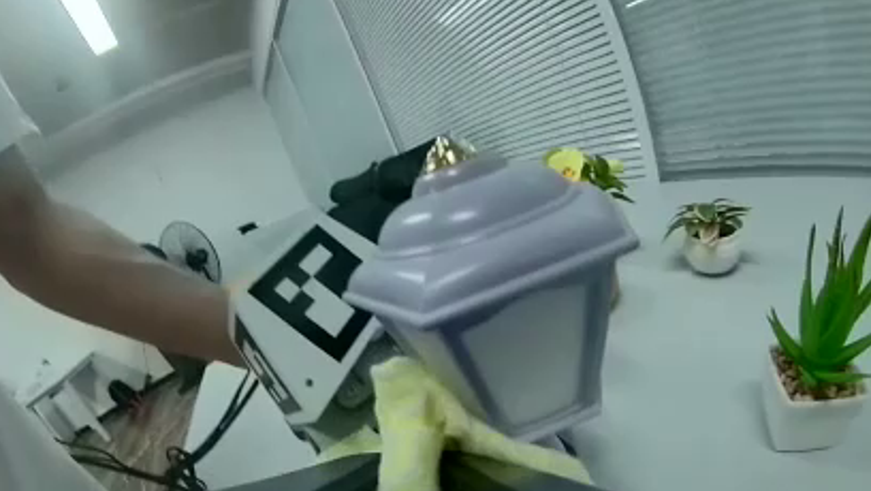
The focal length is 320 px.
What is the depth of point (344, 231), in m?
0.167
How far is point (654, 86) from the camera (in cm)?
52.8
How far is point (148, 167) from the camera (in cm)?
252.4
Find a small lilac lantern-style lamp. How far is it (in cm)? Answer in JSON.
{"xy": [487, 276], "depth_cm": 6.0}
